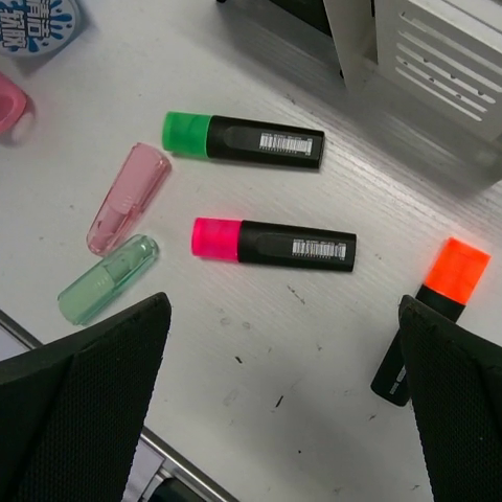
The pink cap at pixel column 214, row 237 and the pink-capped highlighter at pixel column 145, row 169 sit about 6.9 centimeters from each other.
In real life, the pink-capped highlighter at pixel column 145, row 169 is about 8.5 centimeters long.
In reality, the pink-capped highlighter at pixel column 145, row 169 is 2.6 centimeters wide.
